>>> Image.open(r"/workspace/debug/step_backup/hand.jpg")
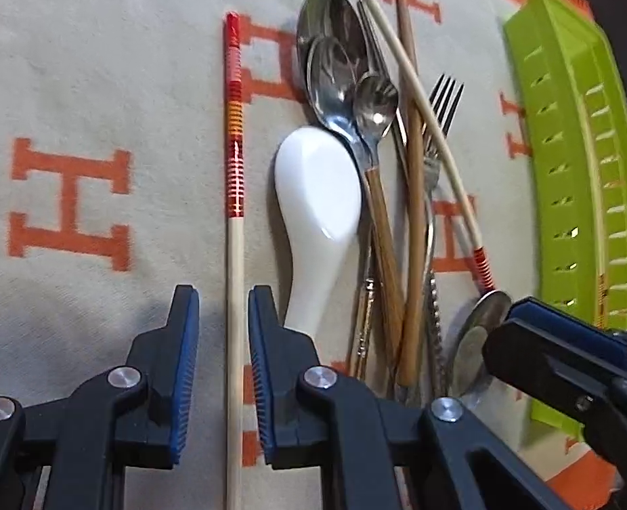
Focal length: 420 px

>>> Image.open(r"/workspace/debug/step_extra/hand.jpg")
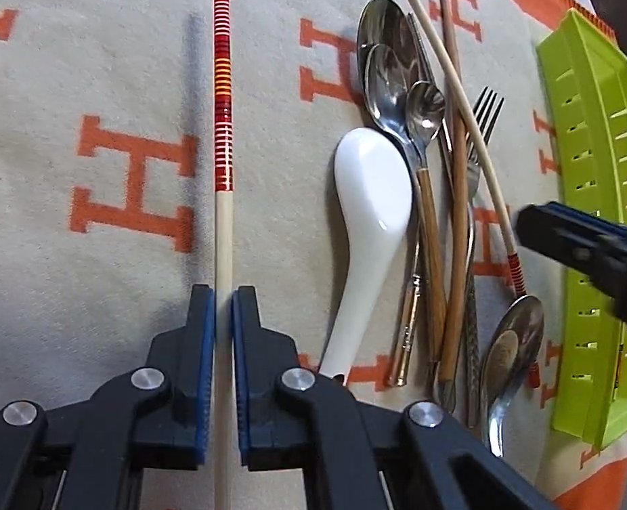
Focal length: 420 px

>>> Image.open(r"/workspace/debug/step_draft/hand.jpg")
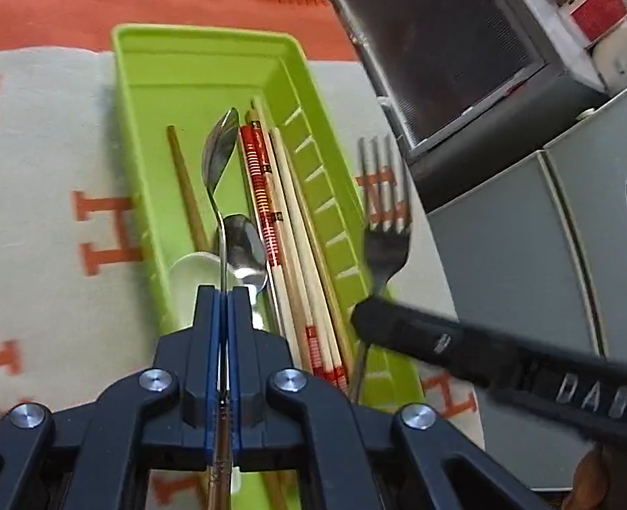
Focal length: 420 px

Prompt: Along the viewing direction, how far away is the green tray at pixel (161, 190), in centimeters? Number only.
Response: 20.2

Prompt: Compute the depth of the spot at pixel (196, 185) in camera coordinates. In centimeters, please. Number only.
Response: 21.4

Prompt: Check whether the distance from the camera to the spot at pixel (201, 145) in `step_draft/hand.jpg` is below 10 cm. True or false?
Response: false

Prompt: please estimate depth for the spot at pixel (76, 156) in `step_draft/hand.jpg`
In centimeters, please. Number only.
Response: 18.2

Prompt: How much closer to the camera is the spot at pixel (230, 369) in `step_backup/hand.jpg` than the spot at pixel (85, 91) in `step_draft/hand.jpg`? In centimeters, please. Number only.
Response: 4.5

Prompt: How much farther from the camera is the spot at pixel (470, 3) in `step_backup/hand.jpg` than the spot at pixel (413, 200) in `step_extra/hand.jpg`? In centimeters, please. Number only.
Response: 4.9

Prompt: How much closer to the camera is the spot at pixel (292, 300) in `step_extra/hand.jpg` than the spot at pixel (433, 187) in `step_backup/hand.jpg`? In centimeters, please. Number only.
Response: 3.7

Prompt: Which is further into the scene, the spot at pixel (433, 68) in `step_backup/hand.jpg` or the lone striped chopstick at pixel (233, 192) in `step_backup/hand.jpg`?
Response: spot at pixel (433, 68) in `step_backup/hand.jpg`

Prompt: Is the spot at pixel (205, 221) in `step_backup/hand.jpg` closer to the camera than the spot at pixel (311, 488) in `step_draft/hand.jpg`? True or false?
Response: false

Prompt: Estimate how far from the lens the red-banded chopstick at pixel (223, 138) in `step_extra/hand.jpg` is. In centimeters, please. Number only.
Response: 12.7

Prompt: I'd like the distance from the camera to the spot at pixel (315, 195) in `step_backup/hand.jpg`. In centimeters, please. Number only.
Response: 14.8

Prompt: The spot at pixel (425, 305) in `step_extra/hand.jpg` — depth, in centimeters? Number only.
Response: 17.9

